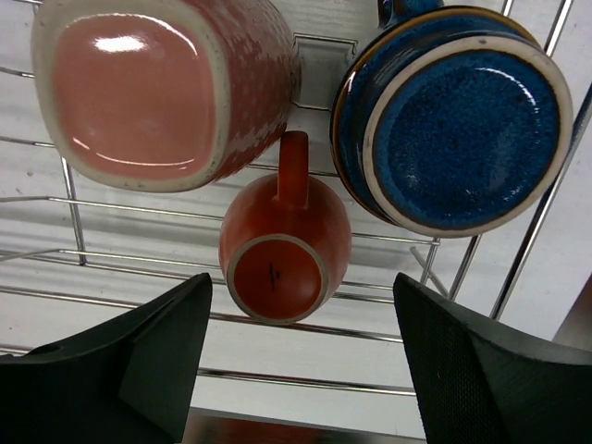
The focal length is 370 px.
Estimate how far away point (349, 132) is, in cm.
9.8
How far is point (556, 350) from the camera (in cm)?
7.3
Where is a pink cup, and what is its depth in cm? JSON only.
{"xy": [156, 83], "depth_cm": 7.8}
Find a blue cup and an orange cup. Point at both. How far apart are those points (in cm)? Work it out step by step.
Blue cup: at (458, 115), depth: about 8.6 cm
Orange cup: at (283, 254), depth: about 13.6 cm
Offset across the image: about 5.8 cm
Depth offset = 13.6 - 8.6 = 5.0 cm
Straight-line distance = sqrt(offset across the image^2 + depth offset^2) = sqrt(5.8^2 + 5.0^2) = 7.7 cm
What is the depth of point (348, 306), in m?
0.245
